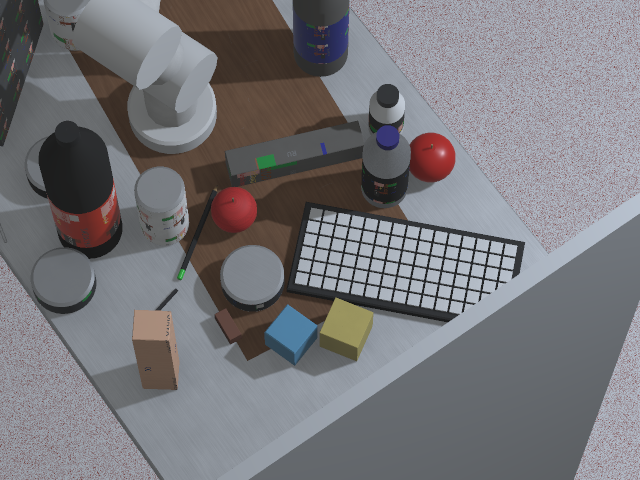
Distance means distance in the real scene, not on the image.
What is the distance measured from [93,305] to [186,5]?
0.465m

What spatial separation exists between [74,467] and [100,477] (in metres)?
0.048

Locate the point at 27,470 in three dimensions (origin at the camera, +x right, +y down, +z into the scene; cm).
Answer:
(-50.0, 39.4, 393.7)

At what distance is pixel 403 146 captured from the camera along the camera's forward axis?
3.016 metres

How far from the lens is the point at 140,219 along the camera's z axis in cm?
306.0

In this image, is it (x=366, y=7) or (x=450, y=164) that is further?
(x=366, y=7)

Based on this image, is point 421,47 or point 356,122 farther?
point 421,47

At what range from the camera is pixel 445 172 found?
310.4cm

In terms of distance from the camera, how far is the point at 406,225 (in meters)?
3.103

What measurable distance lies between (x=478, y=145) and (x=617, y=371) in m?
0.489

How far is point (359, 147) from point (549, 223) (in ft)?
3.471

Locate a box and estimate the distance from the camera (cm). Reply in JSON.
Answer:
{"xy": [156, 349], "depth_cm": 288.3}

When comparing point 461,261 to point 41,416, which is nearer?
point 461,261

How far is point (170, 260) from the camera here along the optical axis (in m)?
3.099

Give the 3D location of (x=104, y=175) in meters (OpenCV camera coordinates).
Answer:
(-0.271, -0.081, 2.902)

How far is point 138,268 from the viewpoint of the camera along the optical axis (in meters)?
3.094

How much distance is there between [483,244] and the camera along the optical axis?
309.0cm

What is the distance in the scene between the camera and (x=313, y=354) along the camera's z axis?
304.9 centimetres
